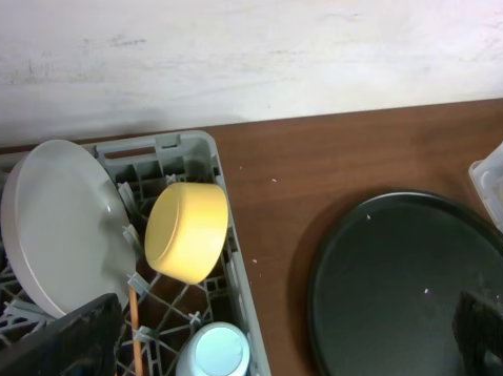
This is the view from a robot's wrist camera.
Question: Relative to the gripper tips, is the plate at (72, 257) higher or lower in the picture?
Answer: The plate at (72, 257) is higher in the picture.

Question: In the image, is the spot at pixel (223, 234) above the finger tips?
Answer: Yes.

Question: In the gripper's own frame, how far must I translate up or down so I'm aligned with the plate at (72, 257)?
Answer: For the arm to point straight at the plate at (72, 257), its up/down shift in the end effector's frame is 136 mm down.

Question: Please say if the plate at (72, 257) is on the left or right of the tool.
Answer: Aligning the TCP with the plate at (72, 257) requires a shift to the left.

